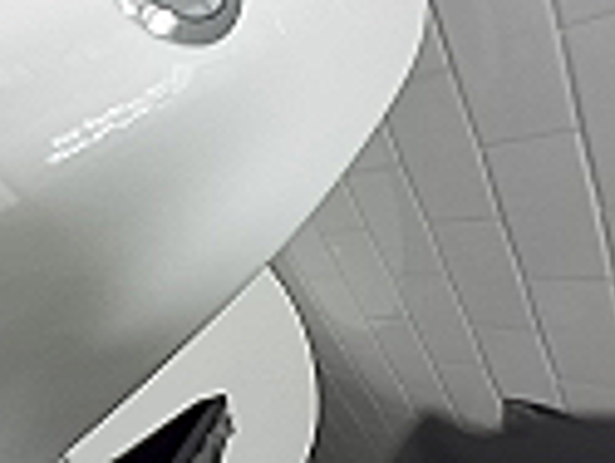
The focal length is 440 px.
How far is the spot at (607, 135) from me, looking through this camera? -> about 35.0 cm
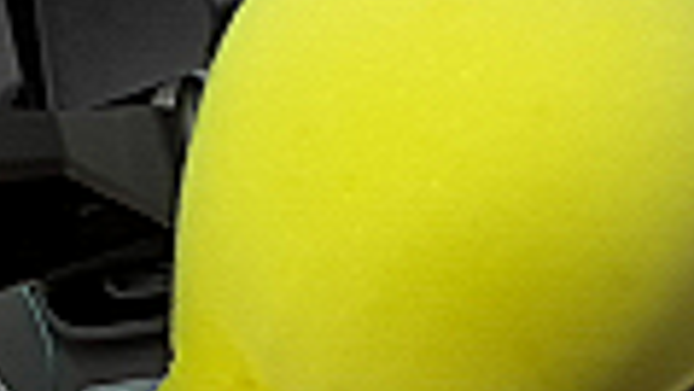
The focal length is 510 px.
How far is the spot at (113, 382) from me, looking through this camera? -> about 41.0 cm
